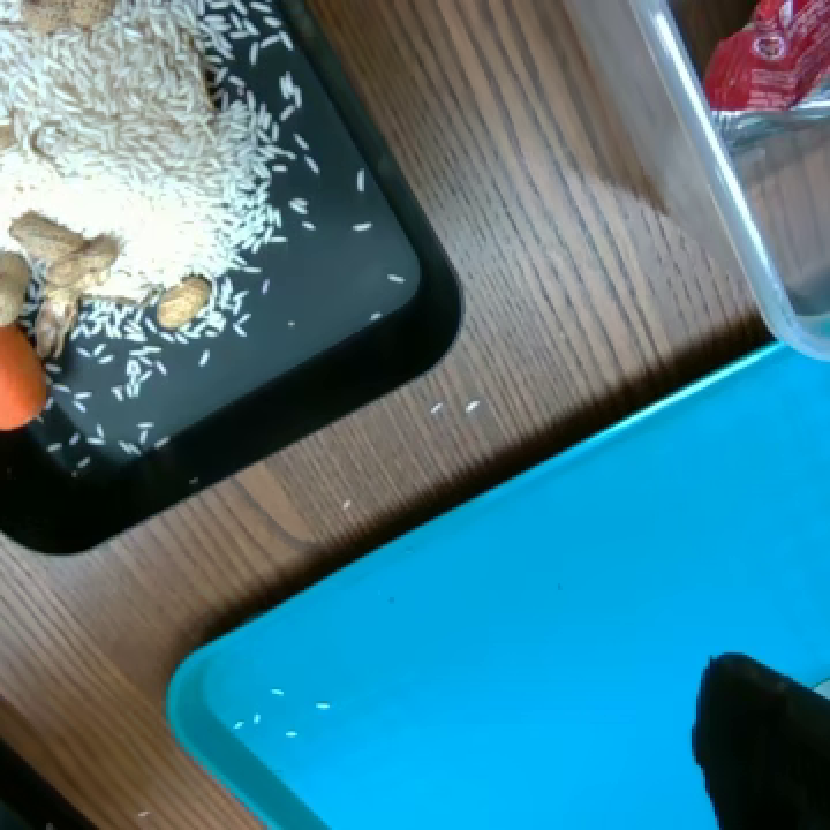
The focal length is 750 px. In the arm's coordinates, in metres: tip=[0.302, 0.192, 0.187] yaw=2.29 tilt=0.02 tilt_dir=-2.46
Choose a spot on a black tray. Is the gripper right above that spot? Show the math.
Black tray: pixel (349, 330)
Where the gripper would land: (342, 281)
Error right in the picture ≈ 0.003 m
Error up in the picture ≈ -0.018 m
Picture right, in the arm's axes = (cos(yaw), sin(yaw)) = (cos(2.29), sin(2.29)) = (-0.659, 0.752)
Picture up, in the arm's axes = (-sin(yaw), cos(yaw)) = (-0.752, -0.659)
Move = error right · picture right + error up · picture up = 0.003 · (-0.659, 0.752) + (-0.018) · (-0.752, -0.659) = (0.012, 0.014) m
Goal = tip + move = (0.302, 0.192) + (0.012, 0.014) = (0.314, 0.206) m
Length of the move = √(0.012² + 0.014²) = 0.018 m
Lined up (within 0.02 m)? 0.018 < 0.02, so yes
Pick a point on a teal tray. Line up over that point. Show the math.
Teal tray: pixel (815, 519)
Where the gripper would land: (342, 281)
Error right in the picture ≈ 0.199 m
Error up in the picture ≈ -0.100 m
Picture right, in the arm's axes = (cos(yaw), sin(yaw)) = (cos(2.29), sin(2.29)) = (-0.659, 0.752)
Picture up, in the arm's axes = (-sin(yaw), cos(yaw)) = (-0.752, -0.659)
Move = error right · picture right + error up · picture up = 0.199 · (-0.659, 0.752) + (-0.100) · (-0.752, -0.659) = (-0.056, 0.216) m
Goal = tip + move = (0.302, 0.192) + (-0.056, 0.216) = (0.246, 0.408) m
Length of the move = √((-0.056)² + 0.216²) = 0.223 m
Lined up before moving (within 0.02 m)? 0.223 ≥ 0.02, so no
